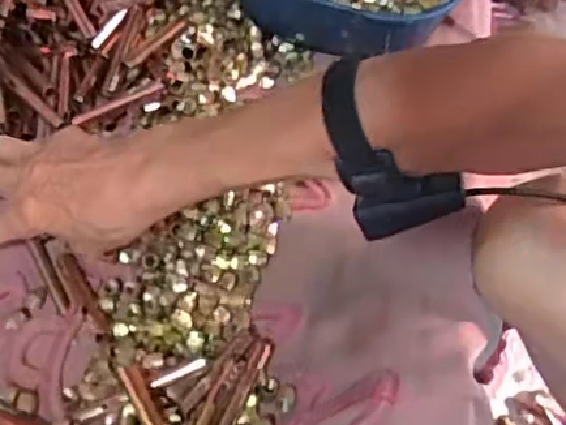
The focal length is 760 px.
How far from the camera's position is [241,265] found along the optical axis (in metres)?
0.538

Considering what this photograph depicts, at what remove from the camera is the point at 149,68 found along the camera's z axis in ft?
2.090

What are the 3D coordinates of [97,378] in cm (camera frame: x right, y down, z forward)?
(-12.0, 10.8, 49.1)

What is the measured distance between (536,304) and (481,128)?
0.138 m

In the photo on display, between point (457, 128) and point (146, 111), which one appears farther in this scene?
point (146, 111)

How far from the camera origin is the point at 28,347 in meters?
0.524

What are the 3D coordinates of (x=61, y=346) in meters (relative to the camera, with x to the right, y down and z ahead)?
(-0.151, 0.091, 0.520)

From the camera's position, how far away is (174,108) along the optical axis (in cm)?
61.4

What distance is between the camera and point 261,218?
0.550 m

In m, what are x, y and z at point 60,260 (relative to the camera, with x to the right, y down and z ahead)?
(-0.160, 0.034, 0.548)

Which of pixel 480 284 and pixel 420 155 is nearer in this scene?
pixel 420 155

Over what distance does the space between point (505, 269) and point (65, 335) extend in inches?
11.72

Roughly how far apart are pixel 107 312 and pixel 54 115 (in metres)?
0.184

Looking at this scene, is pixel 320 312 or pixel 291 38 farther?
pixel 291 38

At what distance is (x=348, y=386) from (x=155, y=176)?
180 mm

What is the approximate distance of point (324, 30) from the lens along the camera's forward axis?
24.88 inches

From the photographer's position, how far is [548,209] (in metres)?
0.474

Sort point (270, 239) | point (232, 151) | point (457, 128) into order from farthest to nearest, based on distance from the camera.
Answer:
1. point (270, 239)
2. point (232, 151)
3. point (457, 128)

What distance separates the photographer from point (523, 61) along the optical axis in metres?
0.392

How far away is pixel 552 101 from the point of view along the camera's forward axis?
1.259 feet

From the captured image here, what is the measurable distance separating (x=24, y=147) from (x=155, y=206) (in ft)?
0.398

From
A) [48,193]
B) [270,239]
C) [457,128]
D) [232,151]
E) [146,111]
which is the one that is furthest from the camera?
[146,111]

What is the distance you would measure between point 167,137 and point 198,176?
0.041m
